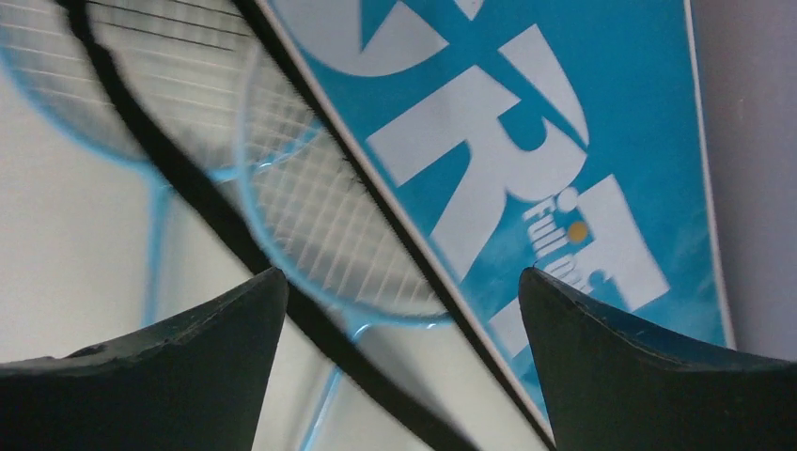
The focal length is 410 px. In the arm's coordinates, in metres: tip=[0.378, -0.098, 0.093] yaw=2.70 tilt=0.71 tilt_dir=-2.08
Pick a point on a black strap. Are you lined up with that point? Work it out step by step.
Black strap: pixel (186, 178)
Spot straight below the gripper: (394, 240)
Error right in the picture ~ -0.108 m
Error up in the picture ~ 0.032 m
Picture right, in the arm's axes = (cos(yaw), sin(yaw)) = (cos(2.70), sin(2.70)) = (-0.904, 0.427)
Picture up, in the arm's axes = (-sin(yaw), cos(yaw)) = (-0.427, -0.904)
Move = error right * picture right + error up * picture up = -0.108 * (-0.904, 0.427) + 0.032 * (-0.427, -0.904) = (0.084, -0.075) m
Goal = tip + move = (0.378, -0.098) + (0.084, -0.075) = (0.462, -0.173) m
Distance to move = sqrt(0.084**2 + (-0.075)**2) = 0.113 m
Lined up (within 0.02 m)? 0.113 >= 0.02, so no
